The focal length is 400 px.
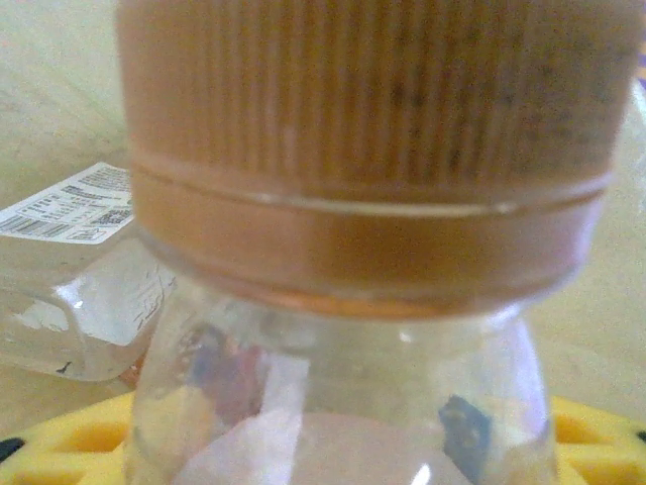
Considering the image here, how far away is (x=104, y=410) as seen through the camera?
0.07m

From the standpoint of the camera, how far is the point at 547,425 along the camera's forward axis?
0.07m

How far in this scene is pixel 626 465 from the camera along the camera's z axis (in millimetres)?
57

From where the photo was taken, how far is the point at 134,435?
0.06m

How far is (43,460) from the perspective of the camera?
0.189ft

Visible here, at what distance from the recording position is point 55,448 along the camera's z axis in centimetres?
6.2

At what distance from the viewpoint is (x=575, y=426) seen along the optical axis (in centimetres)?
6.8
